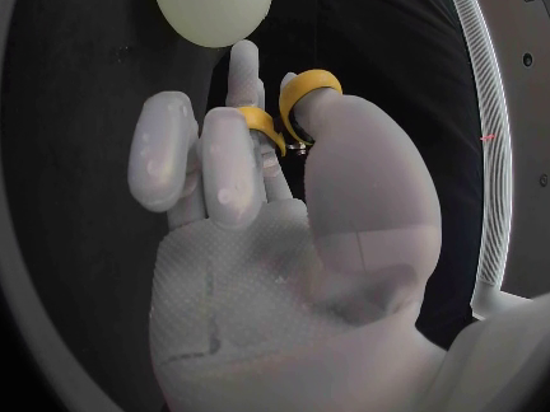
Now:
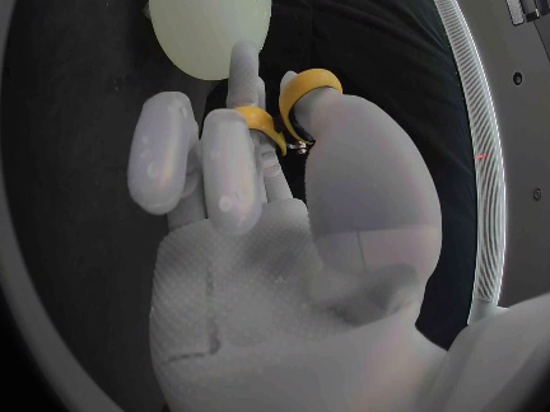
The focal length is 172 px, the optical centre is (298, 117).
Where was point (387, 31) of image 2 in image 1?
[395, 4]
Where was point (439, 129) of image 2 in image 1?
[447, 105]
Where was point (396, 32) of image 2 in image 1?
[404, 5]
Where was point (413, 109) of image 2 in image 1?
[421, 84]
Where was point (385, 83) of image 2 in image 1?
[392, 56]
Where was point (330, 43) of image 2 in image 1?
[336, 15]
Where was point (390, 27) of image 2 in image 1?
[398, 0]
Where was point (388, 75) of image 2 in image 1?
[396, 49]
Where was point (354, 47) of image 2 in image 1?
[361, 20]
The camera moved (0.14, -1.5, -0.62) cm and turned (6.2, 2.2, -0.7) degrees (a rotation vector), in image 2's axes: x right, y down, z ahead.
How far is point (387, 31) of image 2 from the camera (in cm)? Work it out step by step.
Match in image 1: (395, 4)
Lens distortion: too large to triangulate
Estimated depth ≈ 101.0 cm
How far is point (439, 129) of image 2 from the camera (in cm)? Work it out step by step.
Match in image 1: (447, 105)
Lens distortion: too large to triangulate
Estimated depth ≈ 90.0 cm
